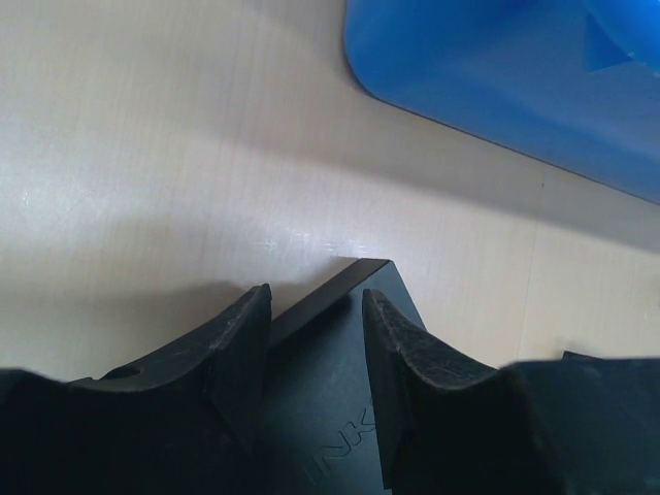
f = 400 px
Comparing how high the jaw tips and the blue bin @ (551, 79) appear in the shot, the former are lower.
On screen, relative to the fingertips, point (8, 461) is lower.
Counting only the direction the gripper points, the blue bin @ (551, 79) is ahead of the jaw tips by 1.7 inches.
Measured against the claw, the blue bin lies right.
